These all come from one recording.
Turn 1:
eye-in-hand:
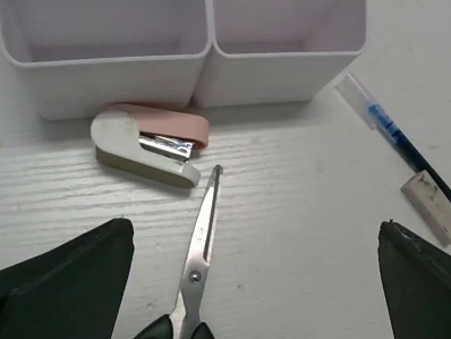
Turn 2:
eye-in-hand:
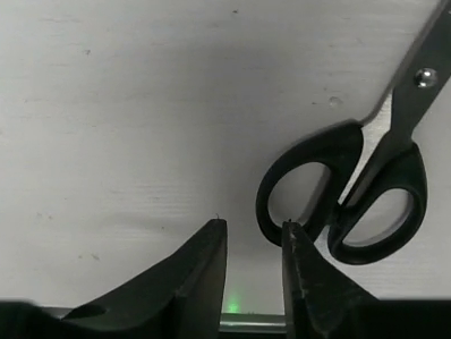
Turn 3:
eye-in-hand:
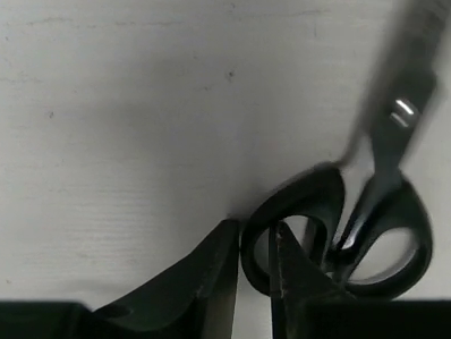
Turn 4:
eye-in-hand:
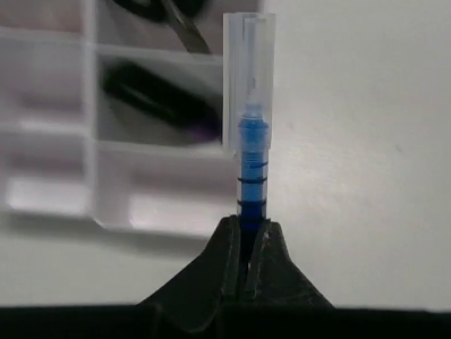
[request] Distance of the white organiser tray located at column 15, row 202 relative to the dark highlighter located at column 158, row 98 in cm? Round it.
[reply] 16 cm
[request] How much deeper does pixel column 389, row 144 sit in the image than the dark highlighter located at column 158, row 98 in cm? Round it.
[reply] 6 cm
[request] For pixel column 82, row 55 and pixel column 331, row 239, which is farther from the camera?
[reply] pixel column 331, row 239
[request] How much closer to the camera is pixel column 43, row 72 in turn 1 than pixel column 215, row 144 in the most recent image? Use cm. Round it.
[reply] 14 cm
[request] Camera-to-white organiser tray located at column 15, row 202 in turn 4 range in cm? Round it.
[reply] 36 cm
